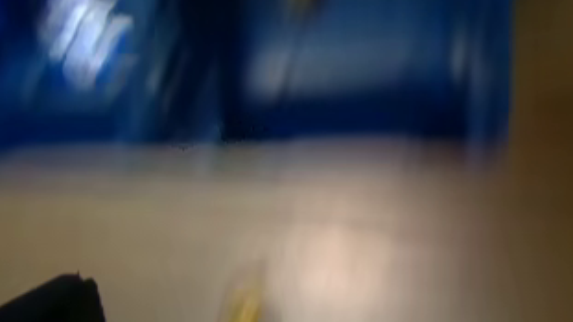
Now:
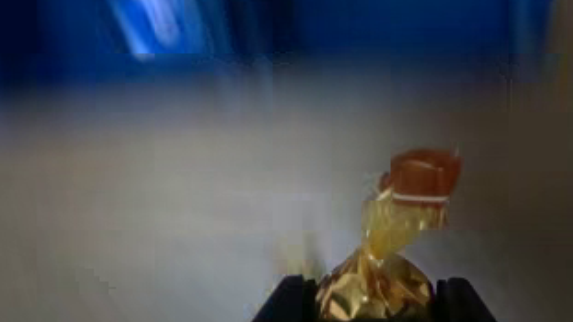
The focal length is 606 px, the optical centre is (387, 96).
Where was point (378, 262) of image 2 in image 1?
moved
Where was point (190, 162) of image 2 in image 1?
[135, 198]
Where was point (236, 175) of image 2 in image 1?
[182, 213]
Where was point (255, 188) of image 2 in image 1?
[200, 226]
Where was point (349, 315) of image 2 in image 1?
on the gripper
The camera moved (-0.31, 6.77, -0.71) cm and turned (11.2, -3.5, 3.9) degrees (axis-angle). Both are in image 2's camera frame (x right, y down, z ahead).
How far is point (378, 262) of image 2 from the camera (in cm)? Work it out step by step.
In image 1: it moved, so can't triangulate
Depth by eye ≈ 8.6 cm
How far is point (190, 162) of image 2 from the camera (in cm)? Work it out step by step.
In image 1: (135, 198)
Lens distortion: small
Corrected for the turn = (135, 198) rotated by (-11.2, 3.5, -3.9) degrees = (176, 338)
Shift in y = 338 − 162 = 176 px
Pixels from centre = 338 − 96 = 242 px
Depth = (focal length × move down − pixels from centre × move ahead) ÷ shift = (606 × 6.77 − 242 × (-0.71)) ÷ 176 = (4102.62 − (-171.82)) ÷ 176 = 4274.44 ÷ 176 = 24.3 cm
